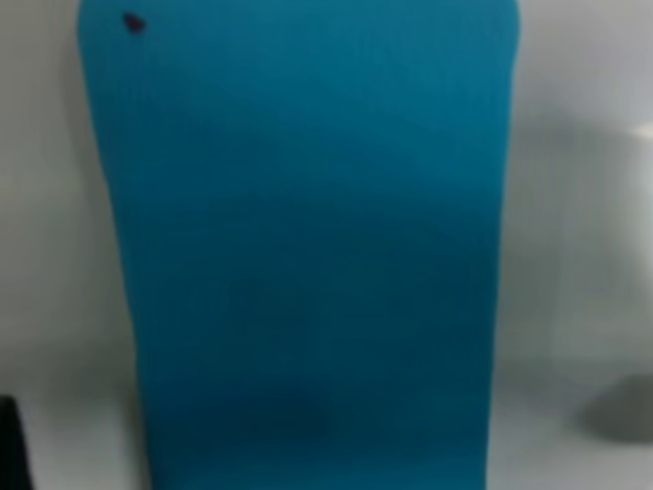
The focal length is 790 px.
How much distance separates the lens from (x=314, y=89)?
9.7 cm

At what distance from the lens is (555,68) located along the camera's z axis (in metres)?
0.103

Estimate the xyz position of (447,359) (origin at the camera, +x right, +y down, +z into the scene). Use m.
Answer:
(0.017, 0.016, 0.109)

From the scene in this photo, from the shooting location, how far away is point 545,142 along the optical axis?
0.106m

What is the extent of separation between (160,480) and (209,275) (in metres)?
0.033

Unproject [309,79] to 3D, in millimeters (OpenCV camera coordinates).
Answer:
(-2, -20, 97)

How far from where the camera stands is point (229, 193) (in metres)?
0.102

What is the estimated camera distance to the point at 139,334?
10.7 centimetres

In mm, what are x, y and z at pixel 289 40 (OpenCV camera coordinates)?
(-4, -24, 96)

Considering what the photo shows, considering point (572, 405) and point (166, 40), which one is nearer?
point (166, 40)

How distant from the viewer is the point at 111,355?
116 millimetres

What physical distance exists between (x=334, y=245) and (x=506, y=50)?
0.105 feet

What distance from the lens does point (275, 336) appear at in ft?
0.354

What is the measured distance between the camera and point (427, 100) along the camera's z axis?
0.098 m

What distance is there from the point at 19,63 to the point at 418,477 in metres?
0.079

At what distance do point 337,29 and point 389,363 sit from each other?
0.147 ft

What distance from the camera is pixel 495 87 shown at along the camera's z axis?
98 mm

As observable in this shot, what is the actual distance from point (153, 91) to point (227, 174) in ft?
0.044

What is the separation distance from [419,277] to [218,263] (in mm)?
27
